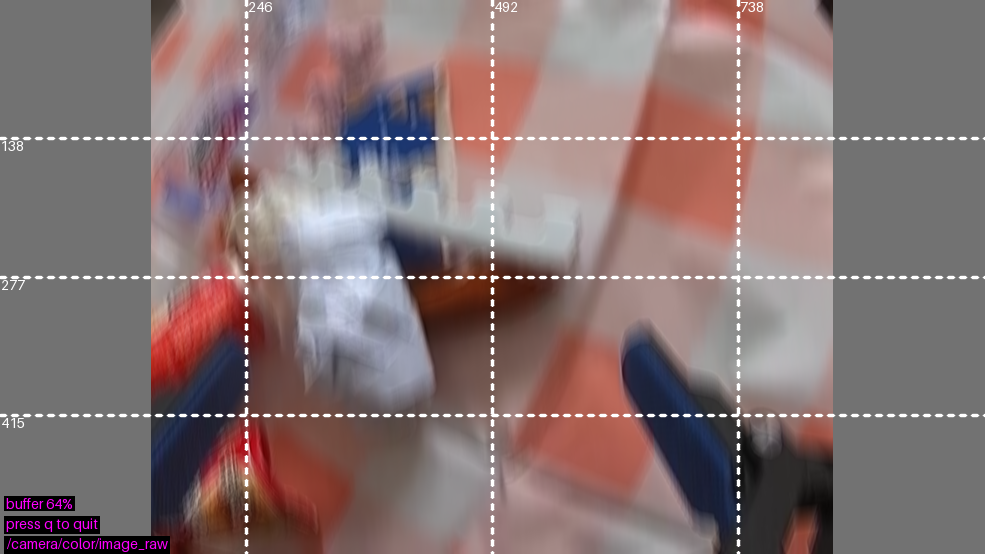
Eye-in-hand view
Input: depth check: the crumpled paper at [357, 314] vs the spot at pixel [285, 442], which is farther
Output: The spot at pixel [285, 442].
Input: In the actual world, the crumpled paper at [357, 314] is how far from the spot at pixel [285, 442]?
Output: About 10.8 centimeters.
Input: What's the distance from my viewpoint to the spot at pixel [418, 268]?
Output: About 20.3 centimeters.
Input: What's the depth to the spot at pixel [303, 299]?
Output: About 16.3 centimeters.
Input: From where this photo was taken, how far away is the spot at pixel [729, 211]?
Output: About 17.7 centimeters.
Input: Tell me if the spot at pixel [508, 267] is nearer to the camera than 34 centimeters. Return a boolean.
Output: True
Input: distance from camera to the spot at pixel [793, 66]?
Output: About 18.1 centimeters.
